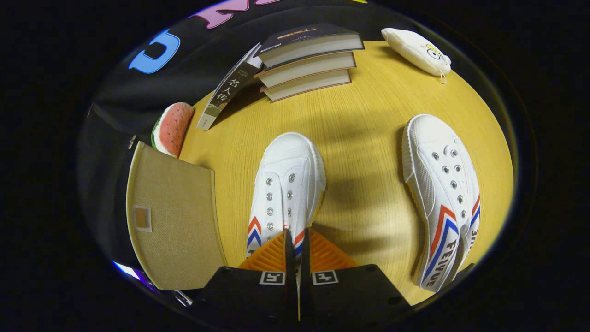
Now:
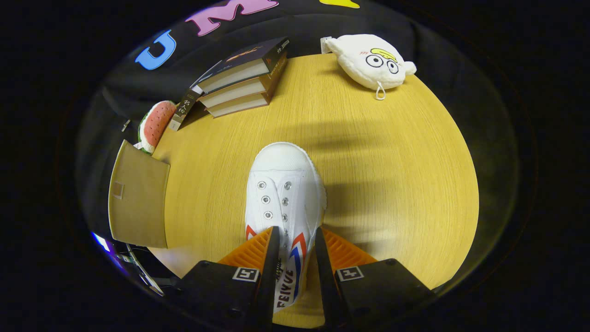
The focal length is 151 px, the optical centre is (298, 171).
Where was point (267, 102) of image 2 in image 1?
[350, 80]
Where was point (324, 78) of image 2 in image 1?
[387, 62]
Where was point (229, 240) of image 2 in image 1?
[376, 247]
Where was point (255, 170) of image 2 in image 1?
[423, 145]
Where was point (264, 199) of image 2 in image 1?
[447, 174]
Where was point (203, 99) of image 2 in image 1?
[263, 75]
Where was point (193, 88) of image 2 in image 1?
[250, 61]
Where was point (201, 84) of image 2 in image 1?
[264, 55]
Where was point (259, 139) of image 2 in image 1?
[370, 116]
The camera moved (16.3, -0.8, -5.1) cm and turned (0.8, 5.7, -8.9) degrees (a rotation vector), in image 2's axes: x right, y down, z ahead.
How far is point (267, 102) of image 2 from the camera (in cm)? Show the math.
In image 1: (350, 80)
Lens distortion: too large to triangulate
Depth by eye ≈ 27.5 cm
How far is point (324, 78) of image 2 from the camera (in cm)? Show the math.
In image 1: (387, 62)
Lens distortion: too large to triangulate
Depth by eye ≈ 27.9 cm
